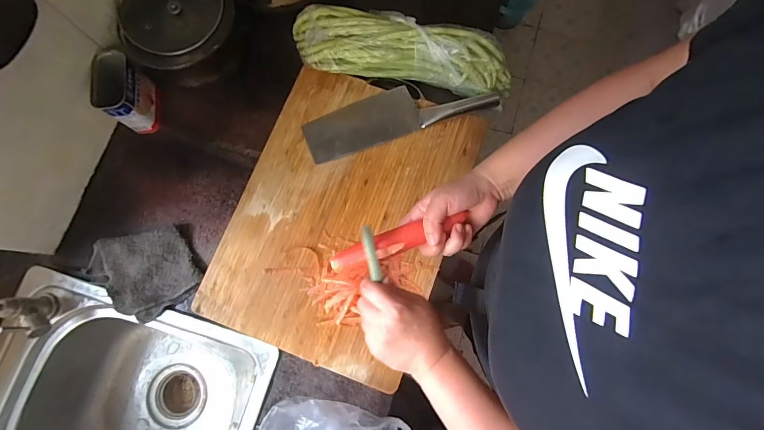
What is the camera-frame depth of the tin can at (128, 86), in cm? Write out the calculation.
Opposite edges: (96, 54), (156, 130)
Physical size parallel to the image plane ≈ 15.6 cm
Size in pixels = √((156 − 96)² + (130 − 54)²) = 97 px
Focal length ≈ 360 px
Depth = focal length × physical size ÷ size in pixels = 360 × 15.6 ÷ 97 = 57.9 cm
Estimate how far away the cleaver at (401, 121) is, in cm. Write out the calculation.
Opposite edges: (311, 156), (497, 95)
Physical size parallel to the image plane ≈ 31.8 cm
Size in pixels = √((497 − 311)² + (156 − 95)²) = 196 px
Depth = focal length × physical size ÷ size in pixels = 360 × 31.8 ÷ 196 = 58.4 cm
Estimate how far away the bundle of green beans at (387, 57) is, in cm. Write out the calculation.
Opposite edges: (292, 30), (509, 70)
Physical size parallel to the image plane ≈ 35.6 cm
Size in pixels = √((509 − 292)² + (70 − 30)²) = 221 px
Depth = focal length × physical size ÷ size in pixels = 360 × 35.6 ÷ 221 = 58.0 cm
